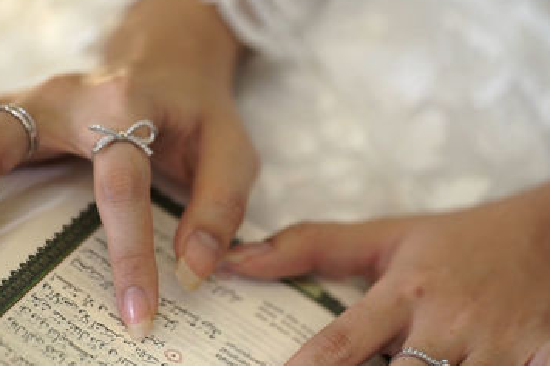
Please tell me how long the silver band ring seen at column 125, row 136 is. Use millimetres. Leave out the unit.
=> 21
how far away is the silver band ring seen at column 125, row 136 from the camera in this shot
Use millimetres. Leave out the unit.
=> 354
